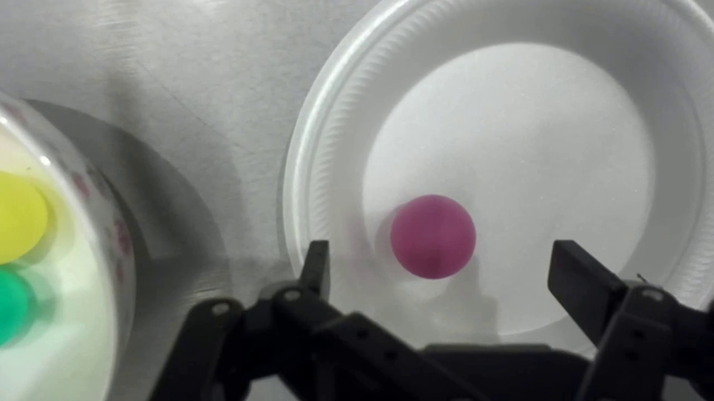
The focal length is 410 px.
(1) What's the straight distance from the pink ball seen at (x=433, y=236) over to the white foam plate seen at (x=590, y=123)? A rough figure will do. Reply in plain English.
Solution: Around 4 in, point to point.
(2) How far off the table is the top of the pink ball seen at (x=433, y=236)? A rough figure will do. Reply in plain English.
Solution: It reaches 1 in.
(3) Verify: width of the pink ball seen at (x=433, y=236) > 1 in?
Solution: yes
